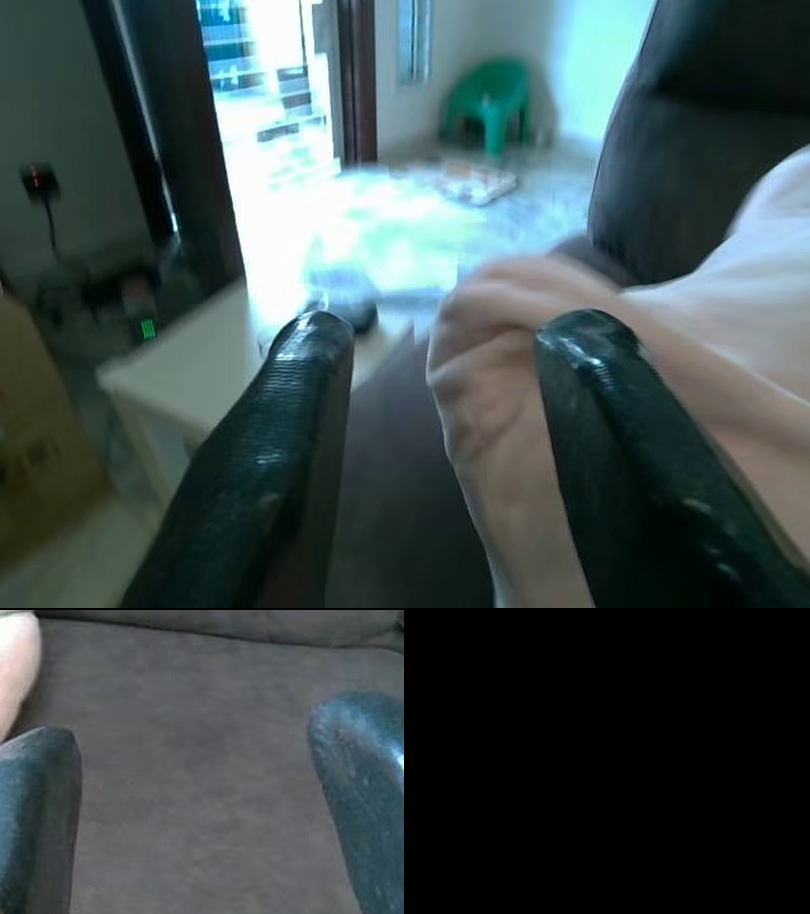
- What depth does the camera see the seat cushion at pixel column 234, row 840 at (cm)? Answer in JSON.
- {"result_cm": 37.6}
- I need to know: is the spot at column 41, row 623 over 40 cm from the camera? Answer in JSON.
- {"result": true}
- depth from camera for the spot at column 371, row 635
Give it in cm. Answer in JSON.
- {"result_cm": 51.0}
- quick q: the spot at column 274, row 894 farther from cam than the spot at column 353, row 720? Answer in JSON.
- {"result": true}
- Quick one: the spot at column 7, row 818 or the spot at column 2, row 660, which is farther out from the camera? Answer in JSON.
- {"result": "spot at column 2, row 660"}
